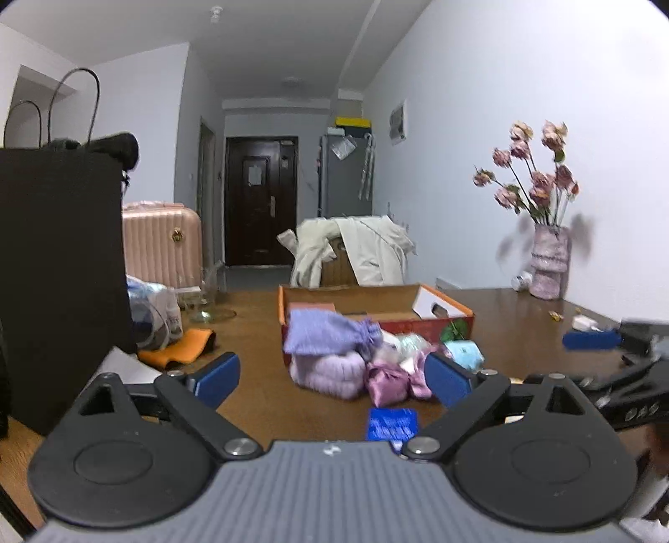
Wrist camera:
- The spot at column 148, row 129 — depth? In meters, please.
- 2.34 m
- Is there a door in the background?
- Yes, a dark one.
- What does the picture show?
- A brown table in a white-walled room, with a box, soft bundles of fabric and a vase of flowers on it, seen past the gripper's black and grey parts.
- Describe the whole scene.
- A brown table holds an open red-orange box with purple, pink and pale soft items in front of it, and a vase of dried-looking pink flowers stands by the white wall on the right. A chair with a cream garment draped over it is behind the table, with a pink ribbed suitcase to the left. Further back are a grey fridge-like cabinet and a dark door.
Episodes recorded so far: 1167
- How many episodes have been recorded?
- 1167 episodes
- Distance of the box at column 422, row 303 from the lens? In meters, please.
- 0.69 m
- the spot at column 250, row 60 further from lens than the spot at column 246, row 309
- yep
